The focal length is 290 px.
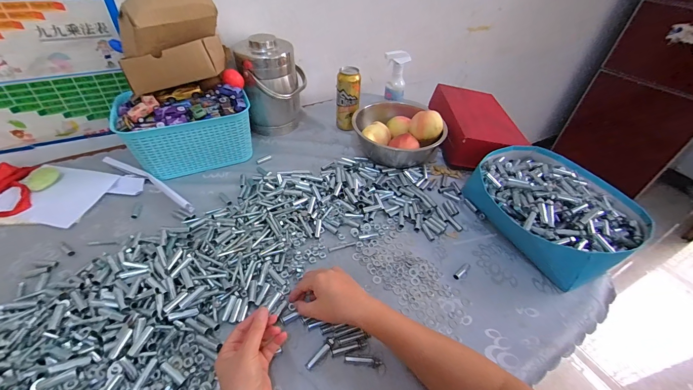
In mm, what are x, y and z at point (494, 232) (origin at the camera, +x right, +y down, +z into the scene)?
(311, 79, 617)

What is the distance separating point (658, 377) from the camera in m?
1.157

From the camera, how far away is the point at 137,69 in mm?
601

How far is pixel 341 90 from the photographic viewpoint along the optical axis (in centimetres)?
80.4

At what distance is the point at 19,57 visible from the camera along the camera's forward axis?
60.1 centimetres

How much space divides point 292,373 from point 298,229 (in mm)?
249

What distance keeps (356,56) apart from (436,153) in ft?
1.592

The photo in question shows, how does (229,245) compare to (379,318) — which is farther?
(229,245)

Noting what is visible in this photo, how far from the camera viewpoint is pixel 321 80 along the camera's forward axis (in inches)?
39.41

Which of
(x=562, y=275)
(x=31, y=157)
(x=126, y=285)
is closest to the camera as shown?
(x=126, y=285)

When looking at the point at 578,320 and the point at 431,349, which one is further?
the point at 578,320

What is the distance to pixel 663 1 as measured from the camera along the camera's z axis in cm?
137.3

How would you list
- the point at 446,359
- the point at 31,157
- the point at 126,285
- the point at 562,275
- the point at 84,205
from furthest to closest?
the point at 31,157 > the point at 84,205 > the point at 562,275 > the point at 126,285 > the point at 446,359

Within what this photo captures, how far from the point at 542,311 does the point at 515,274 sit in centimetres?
7.3

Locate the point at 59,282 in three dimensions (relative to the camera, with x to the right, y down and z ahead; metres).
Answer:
(-0.477, 0.146, 0.490)

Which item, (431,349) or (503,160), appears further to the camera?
(503,160)

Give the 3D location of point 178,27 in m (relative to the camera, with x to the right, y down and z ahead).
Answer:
(-0.340, -0.339, 0.596)

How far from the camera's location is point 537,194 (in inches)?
22.47

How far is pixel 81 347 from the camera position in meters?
0.396

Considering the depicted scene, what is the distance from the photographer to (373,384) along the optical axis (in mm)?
409

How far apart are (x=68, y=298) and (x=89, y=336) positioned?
9.0 cm

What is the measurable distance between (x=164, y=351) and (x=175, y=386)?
54 millimetres

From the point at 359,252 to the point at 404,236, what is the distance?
10.5 centimetres
